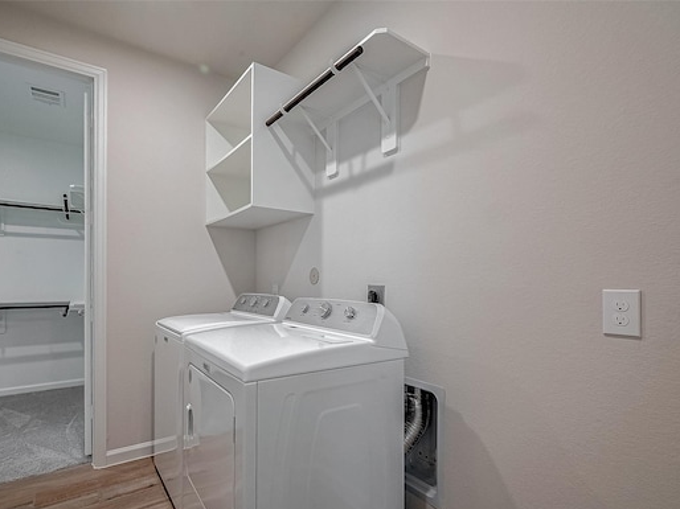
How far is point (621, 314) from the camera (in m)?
0.867
